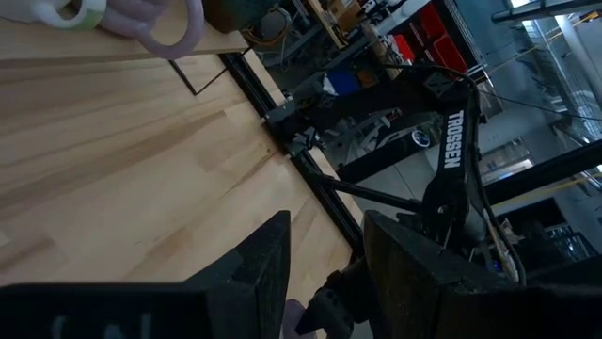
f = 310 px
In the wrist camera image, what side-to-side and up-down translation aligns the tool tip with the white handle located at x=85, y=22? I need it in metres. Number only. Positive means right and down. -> [-0.162, -0.082]
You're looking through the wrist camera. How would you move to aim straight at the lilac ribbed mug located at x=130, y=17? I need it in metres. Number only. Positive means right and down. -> [-0.179, -0.097]
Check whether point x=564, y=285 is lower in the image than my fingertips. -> yes
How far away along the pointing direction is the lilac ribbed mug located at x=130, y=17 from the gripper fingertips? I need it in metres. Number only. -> 0.230
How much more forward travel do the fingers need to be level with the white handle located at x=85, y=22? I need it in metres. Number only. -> 0.135
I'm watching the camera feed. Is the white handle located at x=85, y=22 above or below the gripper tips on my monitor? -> above
